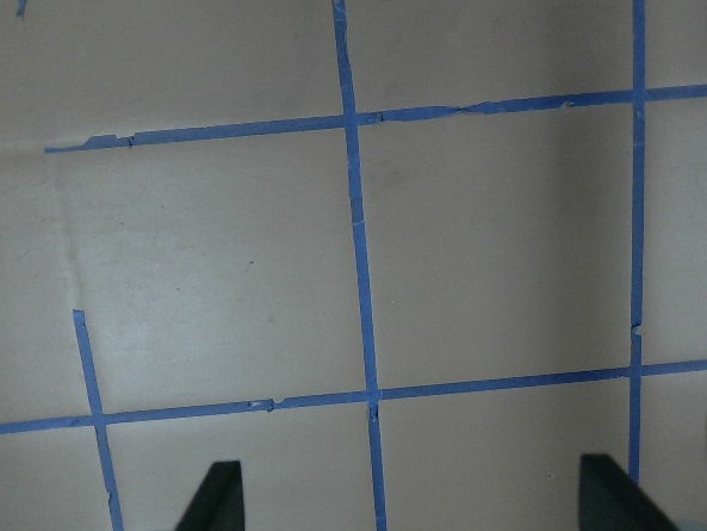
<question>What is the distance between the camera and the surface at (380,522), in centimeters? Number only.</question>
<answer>52.6</answer>
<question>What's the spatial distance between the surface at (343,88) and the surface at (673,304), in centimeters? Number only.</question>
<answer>34.4</answer>
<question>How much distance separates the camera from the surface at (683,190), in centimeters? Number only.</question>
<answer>46.8</answer>
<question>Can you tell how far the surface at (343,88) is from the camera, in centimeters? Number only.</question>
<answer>45.2</answer>
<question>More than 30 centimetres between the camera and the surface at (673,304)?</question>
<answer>yes</answer>
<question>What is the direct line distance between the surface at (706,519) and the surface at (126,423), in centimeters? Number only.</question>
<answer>55.9</answer>
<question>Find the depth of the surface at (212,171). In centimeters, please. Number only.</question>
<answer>46.4</answer>
